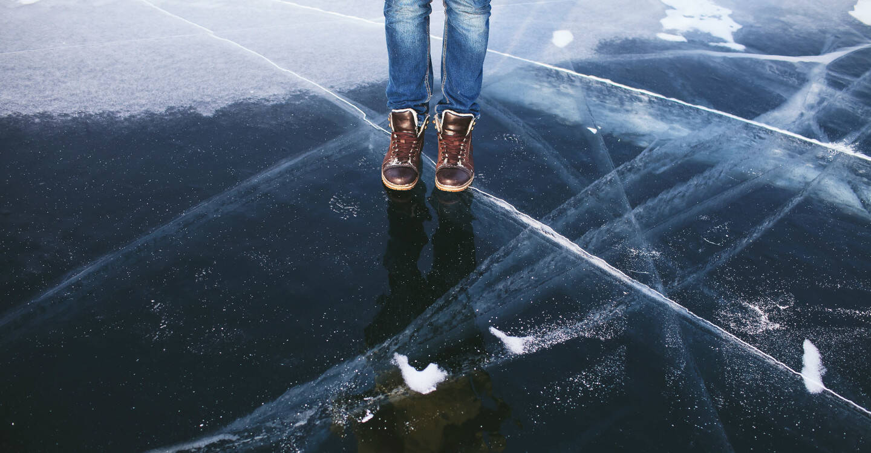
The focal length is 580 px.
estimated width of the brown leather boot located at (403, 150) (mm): 91
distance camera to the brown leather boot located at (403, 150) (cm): 164
